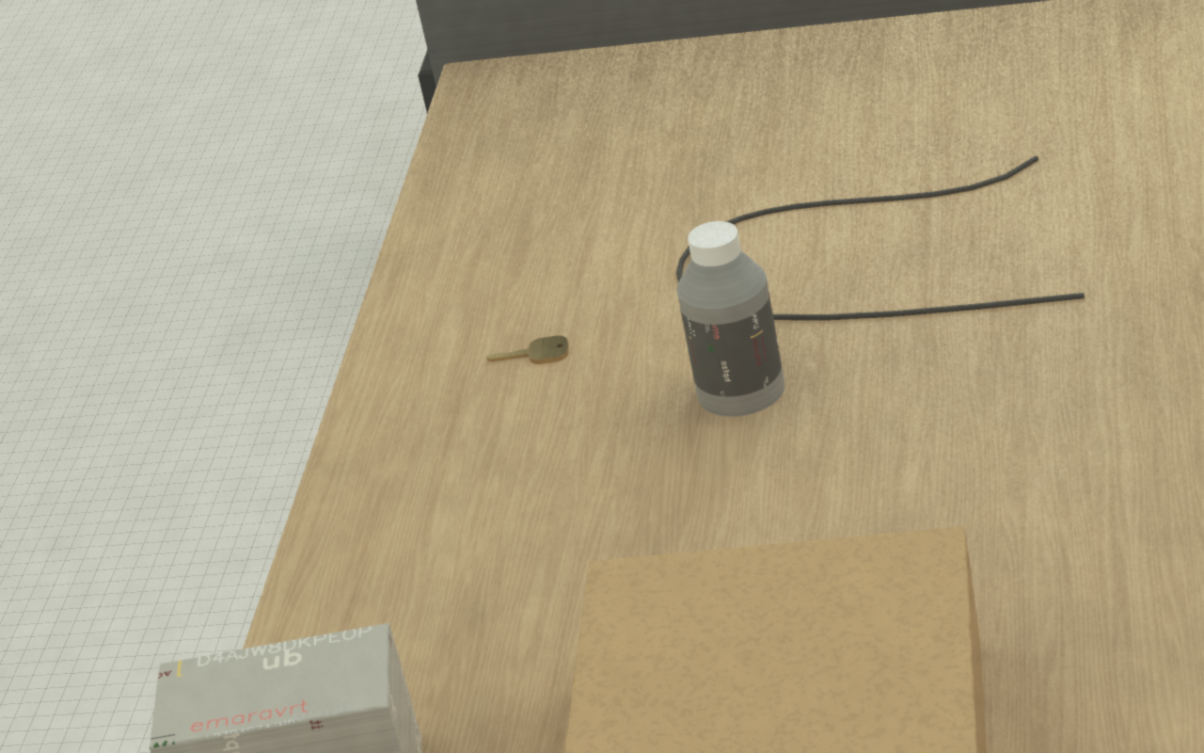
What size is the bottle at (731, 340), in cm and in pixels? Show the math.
Real size ~ 12.2 cm
Edges: (710, 222), (745, 414)
Apparent size = sqrt((745 - 710)**2 + (414 - 222)**2) = 195 px
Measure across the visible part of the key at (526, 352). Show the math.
Real size ~ 5.3 cm
Edges: (487, 358), (568, 346)
Apparent size = sqrt((568 - 487)**2 + (358 - 346)**2) = 82 px
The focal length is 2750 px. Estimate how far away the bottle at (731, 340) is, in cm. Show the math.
Distance from the camera = focal length * real size / apparent size = 2750 * 12.2 / 195 = 172.1 cm
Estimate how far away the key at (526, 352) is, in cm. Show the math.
Distance from the camera = focal length * real size / apparent size = 2750 * 5.3 / 82 = 177.7 cm
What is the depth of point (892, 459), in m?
1.622
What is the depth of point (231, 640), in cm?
288.4
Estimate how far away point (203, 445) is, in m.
3.201
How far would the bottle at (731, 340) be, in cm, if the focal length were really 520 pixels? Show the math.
Distance from the camera = focal length * real size / apparent size = 520 * 12.2 / 195 = 32.5 cm
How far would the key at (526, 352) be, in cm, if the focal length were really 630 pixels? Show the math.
Distance from the camera = focal length * real size / apparent size = 630 * 5.3 / 82 = 40.7 cm
